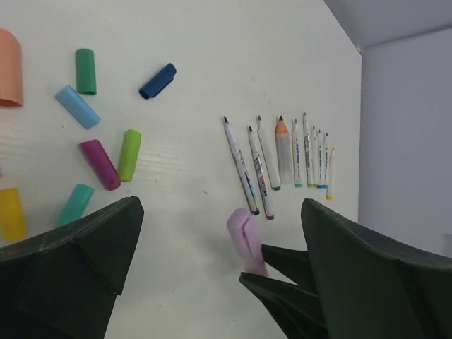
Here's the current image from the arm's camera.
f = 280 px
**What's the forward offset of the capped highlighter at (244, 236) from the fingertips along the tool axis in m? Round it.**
About 0.02 m.

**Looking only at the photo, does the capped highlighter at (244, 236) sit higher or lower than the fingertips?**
Lower.

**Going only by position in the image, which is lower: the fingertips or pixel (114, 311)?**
Pixel (114, 311).

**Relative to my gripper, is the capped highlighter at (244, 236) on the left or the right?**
Right.

